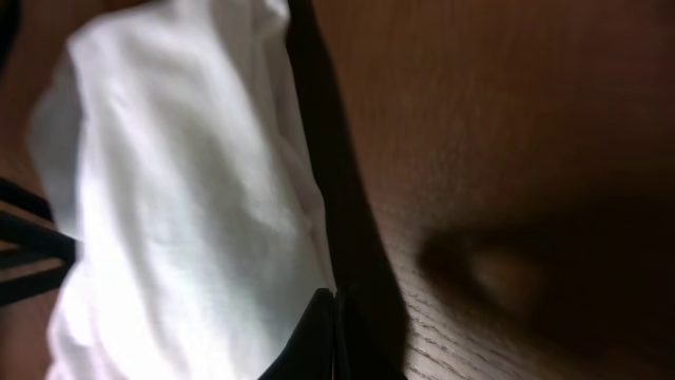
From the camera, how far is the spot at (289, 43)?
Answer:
15.9 cm
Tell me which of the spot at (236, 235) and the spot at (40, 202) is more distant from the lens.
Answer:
the spot at (40, 202)
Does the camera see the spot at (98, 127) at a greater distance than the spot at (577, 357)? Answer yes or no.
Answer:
yes
